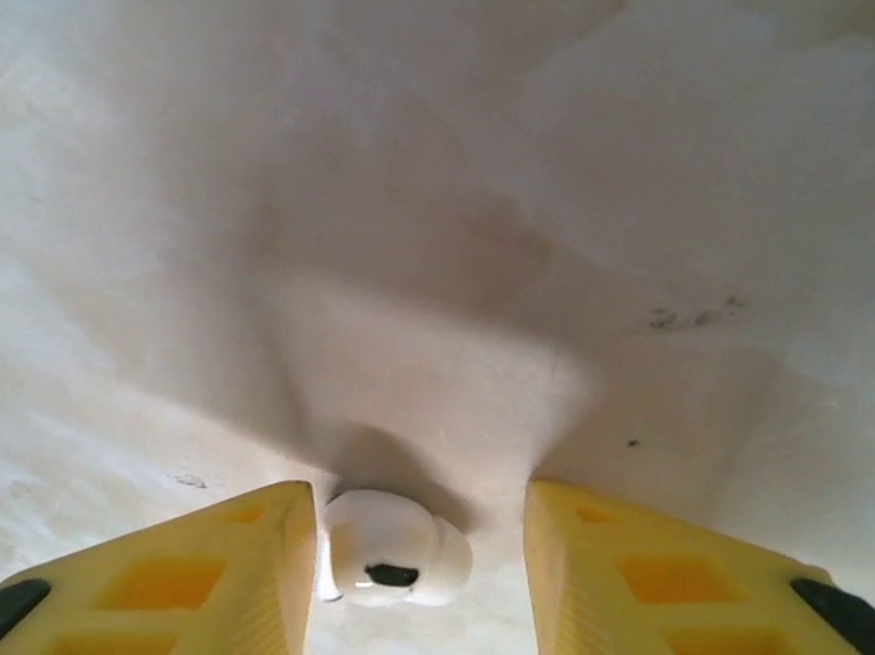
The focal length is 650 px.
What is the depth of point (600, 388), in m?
0.078
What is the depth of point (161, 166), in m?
0.074
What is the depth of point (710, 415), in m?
0.077
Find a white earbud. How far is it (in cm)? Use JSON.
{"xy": [390, 549], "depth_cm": 9.2}
